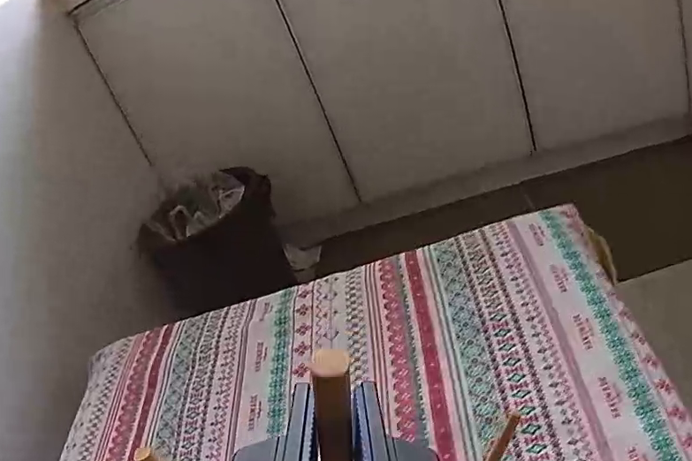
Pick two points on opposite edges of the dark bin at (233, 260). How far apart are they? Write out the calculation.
Physical size ≈ 24.6 cm
Opposite edges: (149, 259), (273, 223)
Apparent size = √((273 − 149)² + (259 − 223)²) = 129 px
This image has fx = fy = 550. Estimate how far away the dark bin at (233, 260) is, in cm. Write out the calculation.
Depth = focal length × physical size ÷ apparent size = 550 × 24.6 ÷ 129 = 104.9 cm
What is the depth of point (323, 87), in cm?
104.1
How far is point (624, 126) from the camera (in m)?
1.072
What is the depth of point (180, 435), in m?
0.513
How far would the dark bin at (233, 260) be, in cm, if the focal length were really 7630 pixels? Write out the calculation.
Depth = focal length × physical size ÷ apparent size = 7630 × 24.6 ÷ 129 = 1455.0 cm
